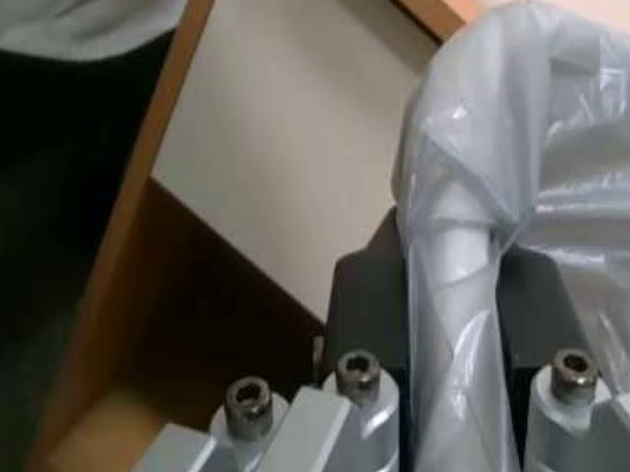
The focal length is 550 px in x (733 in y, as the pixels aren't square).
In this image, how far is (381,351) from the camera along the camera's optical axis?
0.102m

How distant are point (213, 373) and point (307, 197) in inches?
12.33

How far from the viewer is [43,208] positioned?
2.041 ft

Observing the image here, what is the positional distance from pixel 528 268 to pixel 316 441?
6.1 cm

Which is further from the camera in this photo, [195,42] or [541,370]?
[195,42]

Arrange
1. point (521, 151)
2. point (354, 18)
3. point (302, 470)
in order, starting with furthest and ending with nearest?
point (354, 18) > point (521, 151) > point (302, 470)

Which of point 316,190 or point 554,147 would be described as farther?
point 316,190

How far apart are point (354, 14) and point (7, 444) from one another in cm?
42.3

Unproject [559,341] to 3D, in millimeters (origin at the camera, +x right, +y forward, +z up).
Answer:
(46, 98, -15)

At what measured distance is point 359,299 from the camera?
0.113m

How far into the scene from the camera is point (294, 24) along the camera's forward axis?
0.294 meters

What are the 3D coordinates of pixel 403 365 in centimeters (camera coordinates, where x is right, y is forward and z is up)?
(1.6, 10.0, -1.8)

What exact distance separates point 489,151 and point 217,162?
23.8 centimetres

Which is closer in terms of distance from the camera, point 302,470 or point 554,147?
point 302,470

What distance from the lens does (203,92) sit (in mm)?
317

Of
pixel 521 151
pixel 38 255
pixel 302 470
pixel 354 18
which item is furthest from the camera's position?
pixel 38 255

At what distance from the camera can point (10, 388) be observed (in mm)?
540

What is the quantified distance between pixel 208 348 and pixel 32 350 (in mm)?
166

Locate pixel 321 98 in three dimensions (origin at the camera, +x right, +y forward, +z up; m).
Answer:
(0.005, 0.301, 0.056)

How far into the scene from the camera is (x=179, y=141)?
33.0 cm

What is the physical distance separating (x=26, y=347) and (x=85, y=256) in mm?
130

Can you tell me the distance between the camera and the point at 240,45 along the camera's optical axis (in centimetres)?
30.5

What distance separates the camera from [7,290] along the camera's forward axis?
0.597 m
